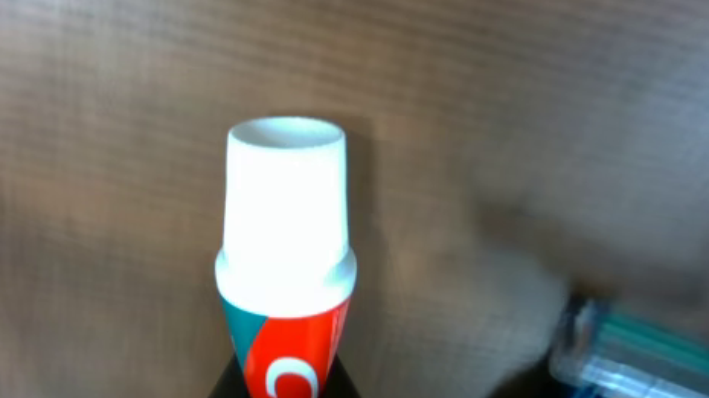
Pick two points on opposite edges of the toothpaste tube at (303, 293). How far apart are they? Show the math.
Physical size: about 1.9 cm
Edges: (220, 293), (349, 293)
Apparent size = 349 - 220 = 129 px
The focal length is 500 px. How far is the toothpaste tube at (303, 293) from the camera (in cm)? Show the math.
Depth = focal length * physical size / apparent size = 500 * 1.9 / 129 = 7.4 cm
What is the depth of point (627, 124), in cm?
8.0
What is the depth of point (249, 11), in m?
0.076
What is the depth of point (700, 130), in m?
0.080
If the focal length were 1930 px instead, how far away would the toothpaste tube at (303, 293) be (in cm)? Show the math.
Depth = focal length * physical size / apparent size = 1930 * 1.9 / 129 = 28.4 cm
